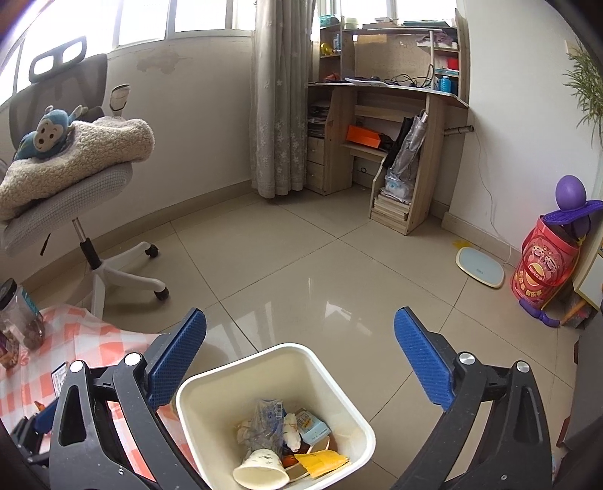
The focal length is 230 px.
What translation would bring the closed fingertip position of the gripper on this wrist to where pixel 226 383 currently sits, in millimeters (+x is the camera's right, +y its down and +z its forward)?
(-118, 177, 175)

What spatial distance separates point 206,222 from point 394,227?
998 mm

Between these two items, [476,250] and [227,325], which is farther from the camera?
[476,250]

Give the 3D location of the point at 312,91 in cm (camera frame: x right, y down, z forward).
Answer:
(6.6, -96.6, 121.5)

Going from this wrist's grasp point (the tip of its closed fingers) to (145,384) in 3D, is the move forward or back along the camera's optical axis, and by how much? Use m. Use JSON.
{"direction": "back", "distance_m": 0.073}

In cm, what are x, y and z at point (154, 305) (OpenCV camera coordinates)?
(-53.7, 21.6, 70.8)

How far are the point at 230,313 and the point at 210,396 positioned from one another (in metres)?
0.42

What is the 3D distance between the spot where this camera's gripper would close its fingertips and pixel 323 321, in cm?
60.2

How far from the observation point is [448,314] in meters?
0.68

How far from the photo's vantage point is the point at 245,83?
111.6 cm

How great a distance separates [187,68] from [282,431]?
1522mm

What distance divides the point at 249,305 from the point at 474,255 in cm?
105.3

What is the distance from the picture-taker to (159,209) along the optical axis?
1150 millimetres

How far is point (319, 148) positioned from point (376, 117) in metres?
0.41

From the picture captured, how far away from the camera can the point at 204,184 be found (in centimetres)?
128.6

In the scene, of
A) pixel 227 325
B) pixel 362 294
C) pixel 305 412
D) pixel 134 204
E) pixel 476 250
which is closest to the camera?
pixel 305 412

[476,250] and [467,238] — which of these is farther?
[467,238]

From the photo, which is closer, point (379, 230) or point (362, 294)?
point (362, 294)

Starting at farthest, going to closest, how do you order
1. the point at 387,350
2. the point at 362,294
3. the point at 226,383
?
the point at 362,294 > the point at 387,350 > the point at 226,383

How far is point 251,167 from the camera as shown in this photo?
4.351ft

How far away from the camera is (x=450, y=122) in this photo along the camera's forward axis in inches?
35.51

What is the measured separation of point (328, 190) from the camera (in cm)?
147.1

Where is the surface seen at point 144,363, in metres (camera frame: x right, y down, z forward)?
(-0.058, 0.043, 0.063)

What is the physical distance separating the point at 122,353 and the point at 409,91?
1.30 m

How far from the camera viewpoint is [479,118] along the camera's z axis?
29.19 inches

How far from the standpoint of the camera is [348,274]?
86.9 cm

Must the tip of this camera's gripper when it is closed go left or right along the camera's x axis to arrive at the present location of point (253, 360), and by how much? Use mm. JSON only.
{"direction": "left", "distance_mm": 74}
